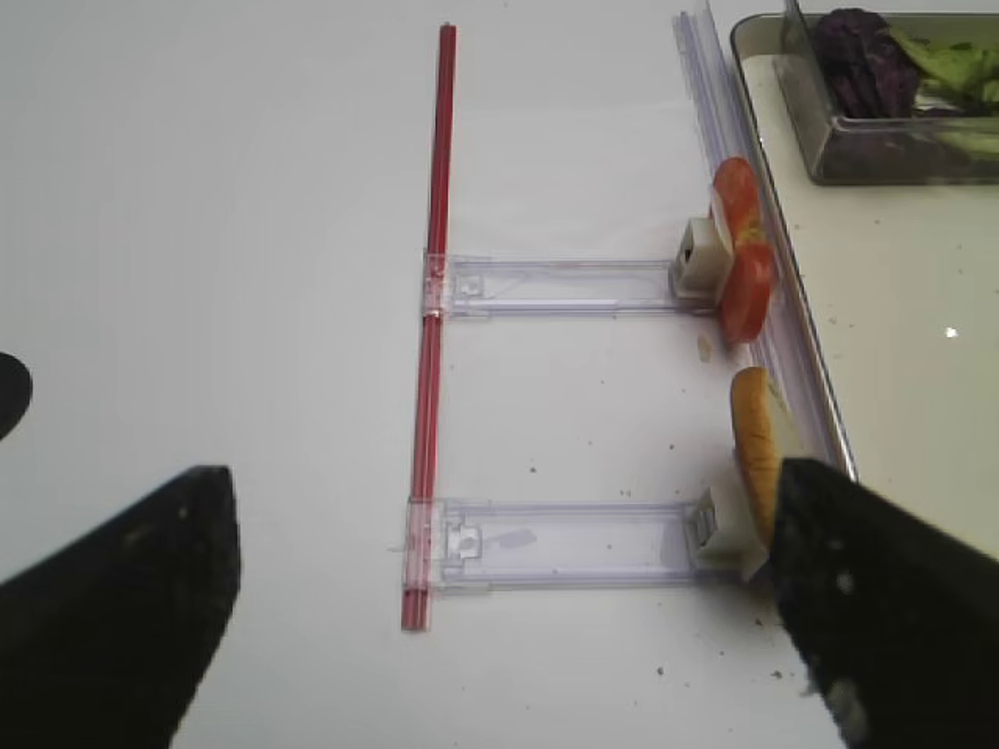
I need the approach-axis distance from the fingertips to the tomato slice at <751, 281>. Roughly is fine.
23 cm
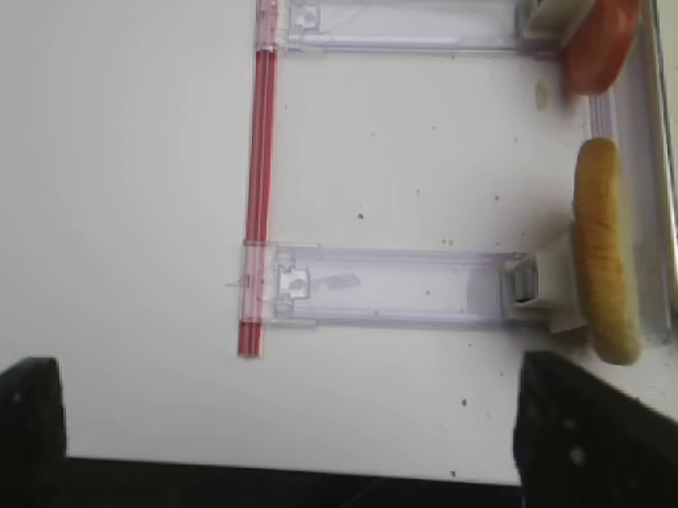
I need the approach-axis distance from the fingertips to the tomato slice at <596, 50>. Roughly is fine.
19 cm
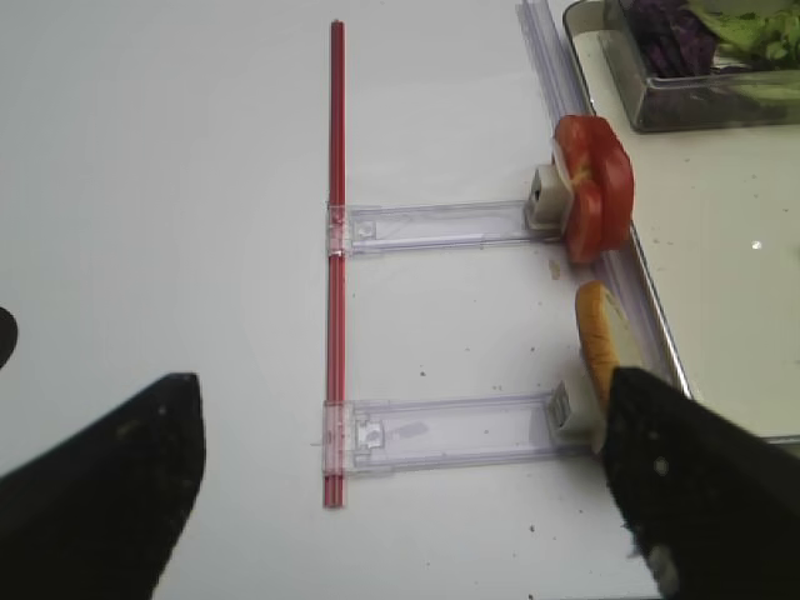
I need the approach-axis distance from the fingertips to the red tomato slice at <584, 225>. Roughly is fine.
23 cm
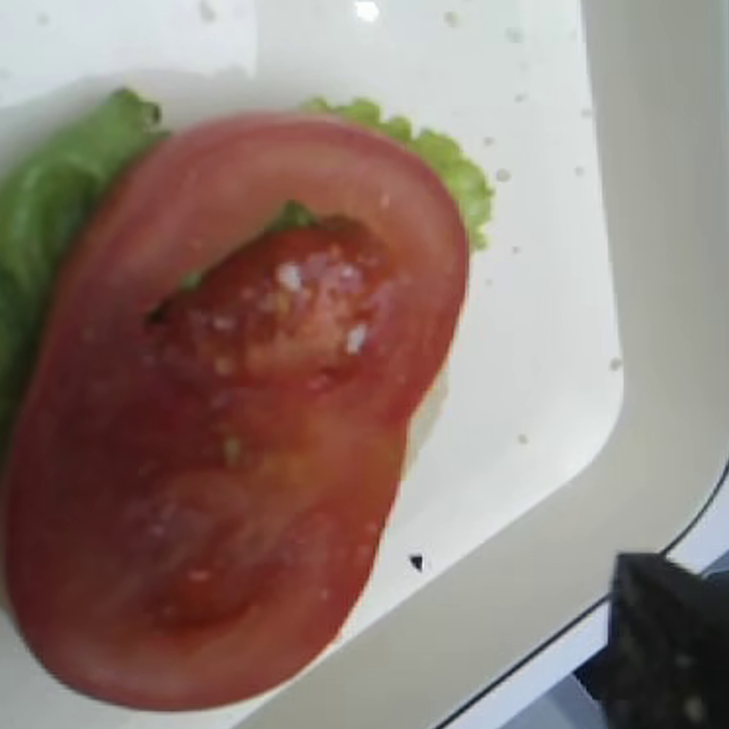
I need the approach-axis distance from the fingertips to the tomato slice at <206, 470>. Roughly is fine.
2 cm
